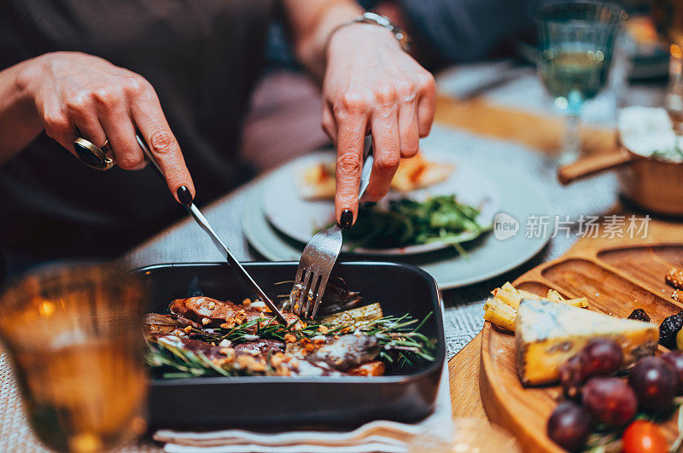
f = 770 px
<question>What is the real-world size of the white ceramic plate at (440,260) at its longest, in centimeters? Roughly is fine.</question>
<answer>about 24 centimeters</answer>
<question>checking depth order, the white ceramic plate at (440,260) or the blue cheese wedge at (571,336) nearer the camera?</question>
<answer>the blue cheese wedge</answer>
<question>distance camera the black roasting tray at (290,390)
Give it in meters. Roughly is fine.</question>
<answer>about 0.43 meters</answer>
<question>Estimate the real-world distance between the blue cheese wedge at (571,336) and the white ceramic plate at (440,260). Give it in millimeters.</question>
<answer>about 182 millimeters</answer>
